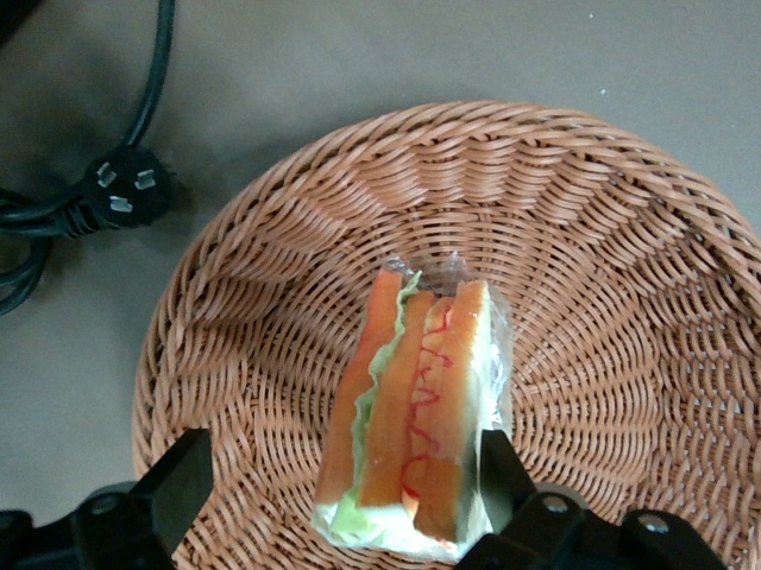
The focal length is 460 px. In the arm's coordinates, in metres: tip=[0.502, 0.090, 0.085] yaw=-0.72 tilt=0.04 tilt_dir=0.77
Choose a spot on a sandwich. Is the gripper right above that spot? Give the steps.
Sandwich: at (397, 480)
Going straight down, the gripper lands at: (349, 438)
Gap right in the picture ≈ 0.016 m
Gap up in the picture ≈ 0.006 m, ignoring height (the point only appears below the landing spot because of the viewpoint)
Picture right, in the arm's axes = (cos(yaw), sin(yaw)) = (cos(-0.72), sin(-0.72)) = (0.752, -0.659)
Picture up, in the arm's axes = (-sin(yaw), cos(yaw)) = (0.659, 0.752)
Move = gap right * picture right + gap up * picture up = 0.016 * (0.752, -0.659) + 0.006 * (0.659, 0.752) = (0.016, -0.006) m
Target = tip + move = (0.502, 0.090) + (0.016, -0.006) = (0.518, 0.084) m
Length of the move = sqrt(0.016^2 + (-0.006)^2) = 0.017 m
Lined up (within 0.02 m)? 0.017 < 0.02, so yes
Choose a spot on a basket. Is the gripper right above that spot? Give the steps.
Basket: at (624, 264)
Going straight down, the gripper lands at: (349, 438)
Gap right in the picture ≈ 0.131 m
Gap up in the picture ≈ 0.057 m
Picture right, in the arm's axes = (cos(yaw), sin(yaw)) = (cos(-0.72), sin(-0.72)) = (0.752, -0.659)
Picture up, in the arm's axes = (-sin(yaw), cos(yaw)) = (0.659, 0.752)
Move = gap right * picture right + gap up * picture up = 0.131 * (0.752, -0.659) + 0.057 * (0.659, 0.752) = (0.136, -0.043) m
Target = tip + move = (0.502, 0.090) + (0.136, -0.043) = (0.638, 0.047) m
Length of the move = sqrt(0.136^2 + (-0.043)^2) = 0.143 m
Lined up (within 0.02 m)? 0.143 >= 0.02, so no
